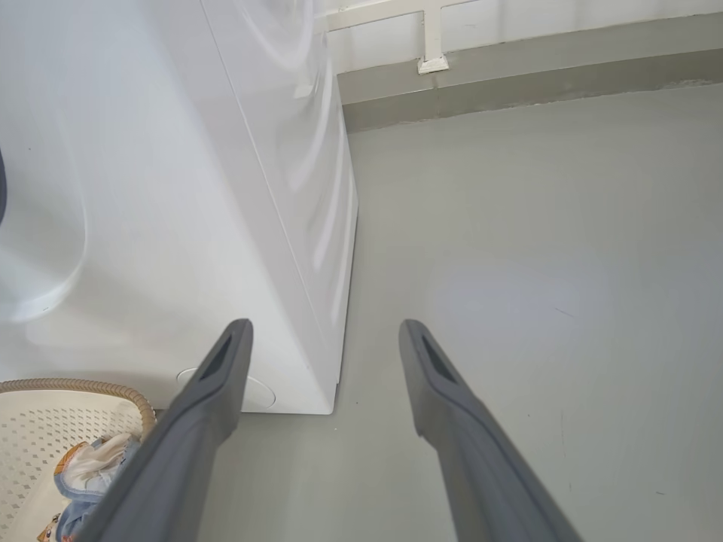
The real-world distance between the spot at pixel column 346, row 31 and the spot at pixel column 202, row 461 is approximately 42 inches.
Relative to the camera, the spot at pixel column 10, row 37 sits at a depth of 6 inches.
Of the two, the spot at pixel column 715, row 230 and the spot at pixel column 202, row 461, the farther is the spot at pixel column 715, row 230.
Seen from the camera, the spot at pixel column 372, row 482 lies at a depth of 15 inches.
Straight-line distance, the spot at pixel column 330, row 203 to the spot at pixel column 266, row 330: 8 inches.
Of the spot at pixel column 346, row 31 and the spot at pixel column 266, row 330, the one sitting further away is the spot at pixel column 346, row 31.
Taking depth into account, the spot at pixel column 715, row 230 and the spot at pixel column 10, row 37 are 30 inches apart.
